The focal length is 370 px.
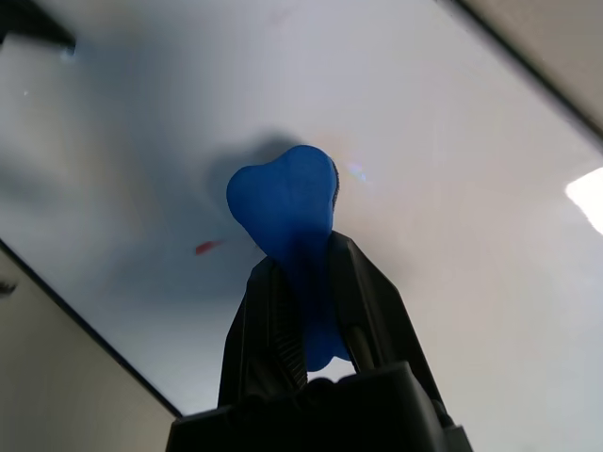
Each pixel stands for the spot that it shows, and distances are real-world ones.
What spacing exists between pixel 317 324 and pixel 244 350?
0.124 feet

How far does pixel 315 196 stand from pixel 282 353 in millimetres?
50

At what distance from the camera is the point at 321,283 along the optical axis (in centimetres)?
11.9

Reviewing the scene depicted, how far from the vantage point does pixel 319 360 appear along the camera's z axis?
0.398 feet

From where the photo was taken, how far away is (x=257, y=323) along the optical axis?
0.310ft

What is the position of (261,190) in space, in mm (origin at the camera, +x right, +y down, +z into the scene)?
(-11, -11, 118)

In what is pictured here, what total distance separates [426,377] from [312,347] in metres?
0.053

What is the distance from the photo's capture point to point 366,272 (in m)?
0.103

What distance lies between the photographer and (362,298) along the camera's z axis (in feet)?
0.301

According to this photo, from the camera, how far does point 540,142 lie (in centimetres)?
12.9

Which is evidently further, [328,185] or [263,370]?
[328,185]

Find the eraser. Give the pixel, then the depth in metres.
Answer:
(285,202), 0.118 metres

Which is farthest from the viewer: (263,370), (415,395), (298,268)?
(298,268)

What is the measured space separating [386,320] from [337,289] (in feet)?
0.050

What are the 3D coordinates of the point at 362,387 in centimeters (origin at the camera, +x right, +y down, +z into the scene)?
(1.1, 2.8, 6.3)

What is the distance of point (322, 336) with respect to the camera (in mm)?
121

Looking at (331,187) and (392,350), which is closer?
(392,350)

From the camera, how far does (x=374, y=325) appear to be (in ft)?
0.276
